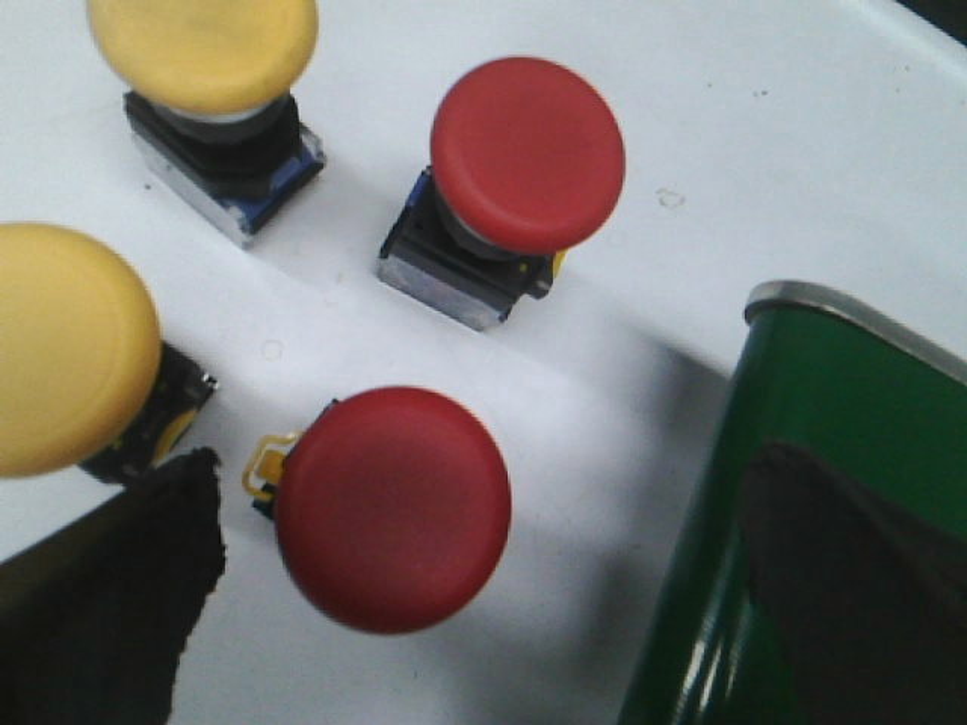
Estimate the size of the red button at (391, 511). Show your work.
Physical span ≈ 3.8 cm
Endpoints: (307, 596), (480, 423)
Span in pixels = √((480 - 307)² + (596 - 423)²) = 245 px
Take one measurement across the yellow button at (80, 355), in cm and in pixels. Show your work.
Physical span ≈ 3.5 cm
Endpoints: (80, 233), (80, 459)
Span in pixels = 459 - 233 = 226 px
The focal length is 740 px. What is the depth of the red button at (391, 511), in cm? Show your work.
Distance from the camera = focal length × physical span / span in pixels = 740 × 3.8 / 245 = 11.5 cm
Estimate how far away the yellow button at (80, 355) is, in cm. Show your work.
Distance from the camera = focal length × physical span / span in pixels = 740 × 3.5 / 226 = 11.5 cm
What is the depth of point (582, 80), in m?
0.15
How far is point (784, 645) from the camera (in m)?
0.09
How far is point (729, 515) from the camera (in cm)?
14.4
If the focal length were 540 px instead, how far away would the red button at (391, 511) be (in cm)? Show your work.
Distance from the camera = focal length × physical span / span in pixels = 540 × 3.8 / 245 = 8.4 cm
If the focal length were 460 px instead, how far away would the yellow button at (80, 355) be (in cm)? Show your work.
Distance from the camera = focal length × physical span / span in pixels = 460 × 3.5 / 226 = 7.1 cm
